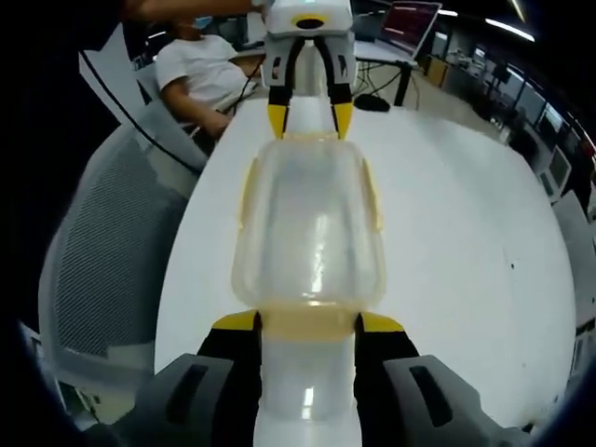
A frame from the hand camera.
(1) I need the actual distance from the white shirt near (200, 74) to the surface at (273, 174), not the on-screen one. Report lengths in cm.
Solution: 79.9
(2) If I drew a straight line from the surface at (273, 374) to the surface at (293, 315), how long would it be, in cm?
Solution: 11.6
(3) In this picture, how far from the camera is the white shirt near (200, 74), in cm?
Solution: 55.1
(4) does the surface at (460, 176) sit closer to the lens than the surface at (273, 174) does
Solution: No
